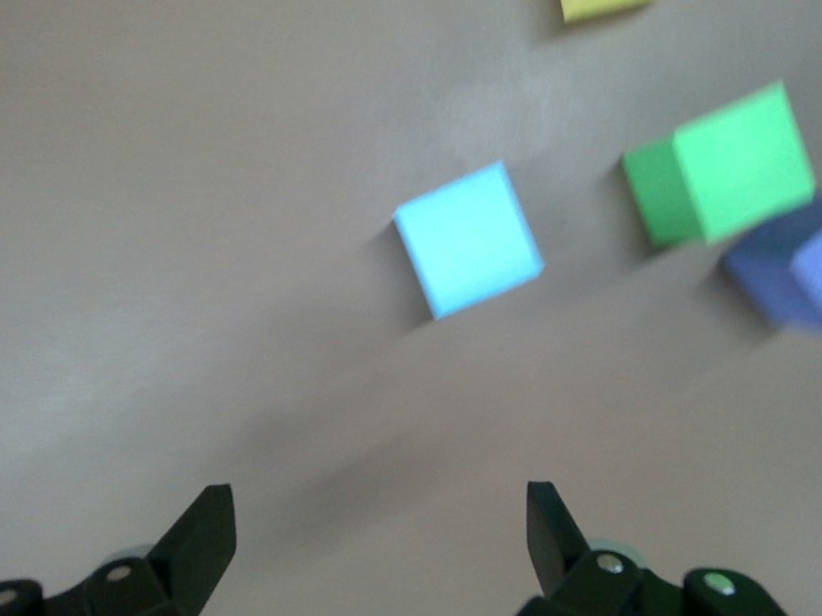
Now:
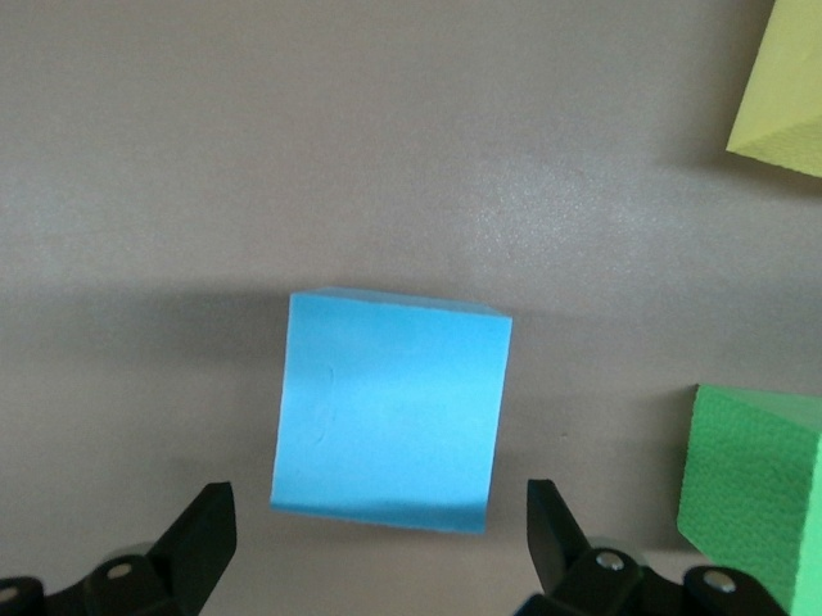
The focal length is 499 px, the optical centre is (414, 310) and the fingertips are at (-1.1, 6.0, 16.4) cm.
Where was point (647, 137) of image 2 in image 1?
[519, 36]
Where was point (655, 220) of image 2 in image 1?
[548, 81]
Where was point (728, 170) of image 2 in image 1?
[571, 30]
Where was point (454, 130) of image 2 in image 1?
[414, 91]
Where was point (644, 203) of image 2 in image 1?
[537, 74]
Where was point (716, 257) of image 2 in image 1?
[591, 84]
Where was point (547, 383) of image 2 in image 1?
[541, 200]
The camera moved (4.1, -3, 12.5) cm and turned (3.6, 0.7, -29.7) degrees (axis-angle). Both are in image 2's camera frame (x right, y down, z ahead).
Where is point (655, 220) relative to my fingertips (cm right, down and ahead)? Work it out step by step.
Match in image 1: (548, 81)
Lens distortion: small
Without the rotation = (548, 81) rotated by (-3.6, -0.7, 29.7) degrees = (624, 209)
Shift in x = 624 - 655 = -31 px
Pixels from centre = 624 - 414 = 210 px
Depth = (focal length * move right - pixels from centre * move ahead) / shift = (499 * 4.1 - 210 * 12.5) / (-31) = (2045.9 - 2625) / (-31) = -579.1 / (-31) = 18.7 cm
Right of the camera = (x - centre x) * depth / focal length = (655 - 414) * 18.7 / 499 = 9.0 cm
Down from the camera = (y - centre y) * depth / focal length = (220 - 310) * 18.7 / 499 = -3.4 cm
From the fingertips = (right, down, depth) - fingertips = (9.0, -3.4, 18.7) - (-1.1, 6.0, 16.4) = (10.1, -9.4, 2.3) cm
Between the fingers? no
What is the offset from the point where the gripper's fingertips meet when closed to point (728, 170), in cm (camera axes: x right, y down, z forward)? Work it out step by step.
Match in image 1: (571, 30)
Lens distortion: small
Without the rotation = (571, 30) rotated by (-3.6, -0.7, 29.7) degrees = (667, 178)
Shift in x = 667 - 728 = -61 px
Pixels from centre = 667 - 414 = 253 px
Depth = (focal length * move right - pixels from centre * move ahead) / shift = (499 * 4.1 - 253 * 12.5) / (-61) = (2045.9 - 3162.5) / (-61) = -1116.6 / (-61) = 18.3 cm
Right of the camera: about 11.7 cm
Down from the camera: about -5.2 cm
From the fingertips = (right, down, depth) - fingertips = (11.7, -5.2, 18.3) - (-1.1, 6.0, 16.4) = (12.8, -11.2, 1.9) cm
Between the fingers? no
